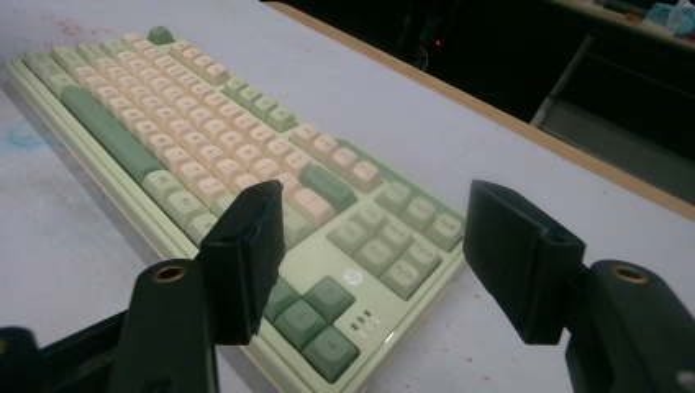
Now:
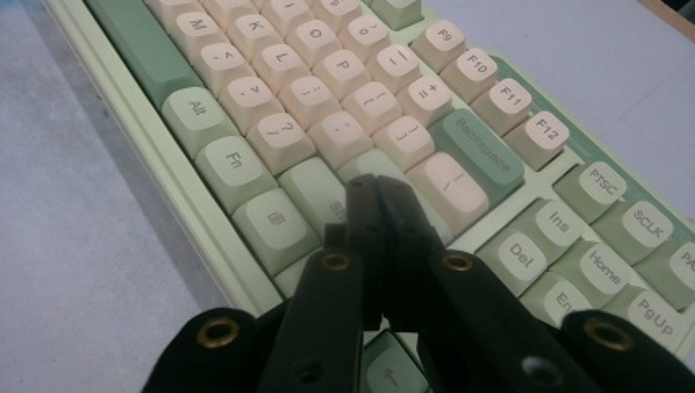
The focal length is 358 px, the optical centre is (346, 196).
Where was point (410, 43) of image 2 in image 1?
[290, 137]
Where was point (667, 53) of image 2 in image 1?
[478, 129]
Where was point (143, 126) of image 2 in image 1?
[131, 193]
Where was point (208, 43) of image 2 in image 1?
[168, 148]
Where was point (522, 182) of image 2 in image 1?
[356, 199]
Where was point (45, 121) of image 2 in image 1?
[65, 204]
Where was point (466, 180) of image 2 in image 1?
[318, 199]
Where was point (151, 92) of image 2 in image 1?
[135, 175]
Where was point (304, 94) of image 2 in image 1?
[224, 167]
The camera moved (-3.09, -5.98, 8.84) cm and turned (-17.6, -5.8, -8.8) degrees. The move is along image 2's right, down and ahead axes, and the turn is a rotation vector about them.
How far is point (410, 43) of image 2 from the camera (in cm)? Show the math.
Same point in image 1: (290, 137)
Lens distortion: small
Without the rotation = (290, 137) rotated by (17.6, 5.8, 8.8) degrees = (342, 9)
Shift in x = 342 − 410 = -68 px
Pixels from centre = 342 − 346 = -4 px
Depth = (focal length × move right − pixels from centre × move ahead) ÷ shift = (358 × (-3.09) − (-4) × 8.84) ÷ (-68) = (-1106.22 − (-35.36)) ÷ (-68) = -1070.86 ÷ (-68) = 15.7 cm
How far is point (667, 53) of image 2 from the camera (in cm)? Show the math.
Same point in image 1: (478, 129)
Lens distortion: small
Without the rotation = (478, 129) rotated by (17.6, 5.8, 8.8) degrees = (558, 27)
Shift in x = 558 − 667 = -109 px
Pixels from centre = 558 − 346 = 212 px
Depth = (focal length × move right − pixels from centre × move ahead) ÷ shift = (358 × (-3.09) − 212 × 8.84) ÷ (-109) = (-1106.22 − 1874.08) ÷ (-109) = -2980.3 ÷ (-109) = 27.3 cm
